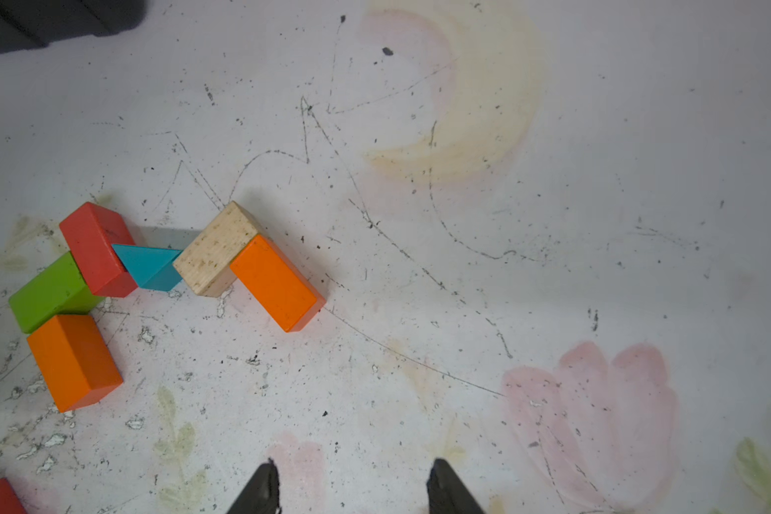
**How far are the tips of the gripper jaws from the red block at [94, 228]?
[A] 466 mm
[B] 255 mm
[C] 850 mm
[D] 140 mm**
B

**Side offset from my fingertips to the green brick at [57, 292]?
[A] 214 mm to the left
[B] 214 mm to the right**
A

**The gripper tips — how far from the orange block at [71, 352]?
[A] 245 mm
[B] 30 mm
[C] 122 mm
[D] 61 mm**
A

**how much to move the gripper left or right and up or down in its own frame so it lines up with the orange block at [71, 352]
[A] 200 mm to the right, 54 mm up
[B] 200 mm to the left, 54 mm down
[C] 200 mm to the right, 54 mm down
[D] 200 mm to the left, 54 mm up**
B

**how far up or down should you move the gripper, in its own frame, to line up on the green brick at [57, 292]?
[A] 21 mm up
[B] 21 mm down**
B

